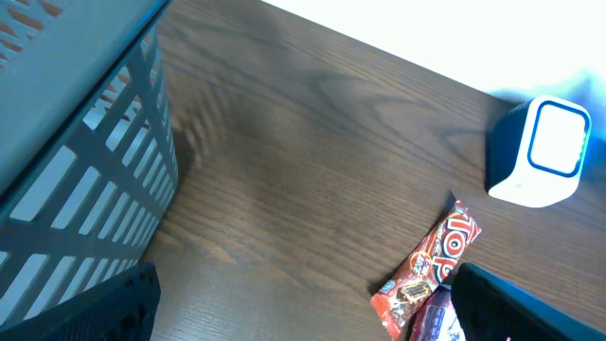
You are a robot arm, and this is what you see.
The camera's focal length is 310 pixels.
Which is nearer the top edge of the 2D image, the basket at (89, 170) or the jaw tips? The basket at (89, 170).
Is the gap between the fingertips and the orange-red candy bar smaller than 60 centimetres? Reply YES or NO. YES.
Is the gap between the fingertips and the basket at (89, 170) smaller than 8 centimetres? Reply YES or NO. NO.
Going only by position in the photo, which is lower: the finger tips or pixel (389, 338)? Pixel (389, 338).
